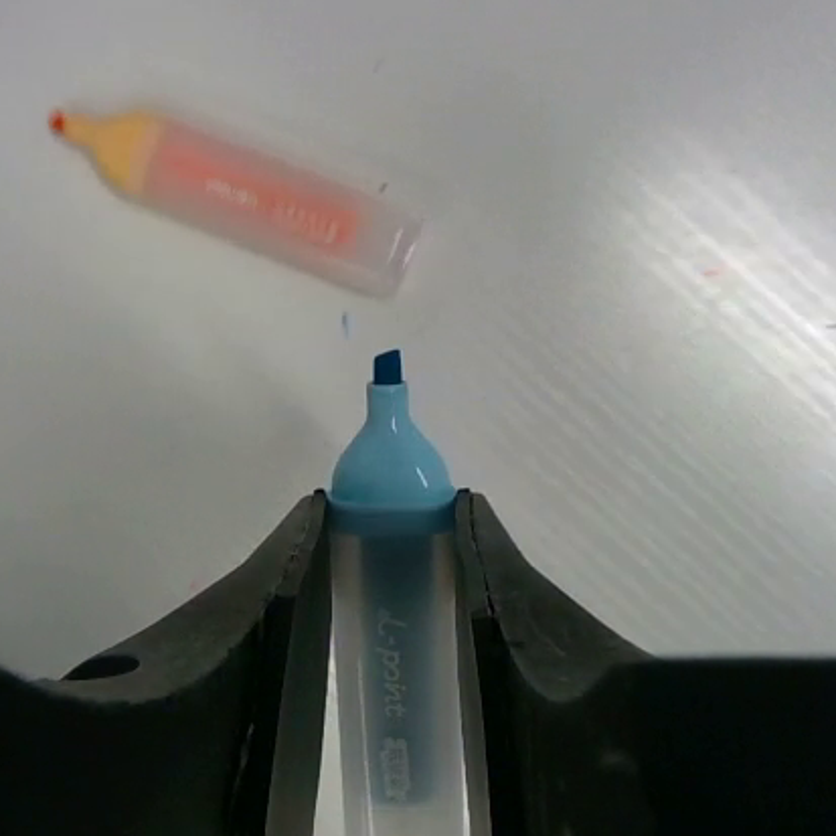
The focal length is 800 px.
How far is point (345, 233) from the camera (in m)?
0.207
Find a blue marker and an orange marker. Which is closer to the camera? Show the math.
Blue marker: at (391, 486), depth ≈ 13.4 cm
Orange marker: at (247, 197), depth ≈ 20.4 cm
Compare the depths: 13.4 < 20.4
Answer: blue marker
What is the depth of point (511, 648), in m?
0.078
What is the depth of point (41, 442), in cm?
22.0
